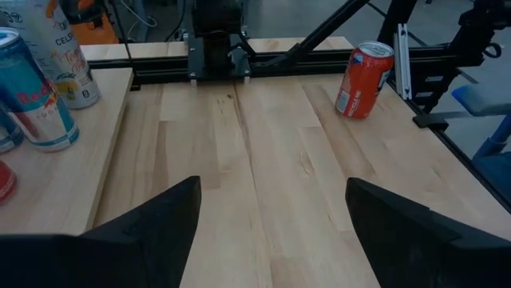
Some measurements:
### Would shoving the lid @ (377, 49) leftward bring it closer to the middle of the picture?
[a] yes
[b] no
a

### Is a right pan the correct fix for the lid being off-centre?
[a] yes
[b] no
a

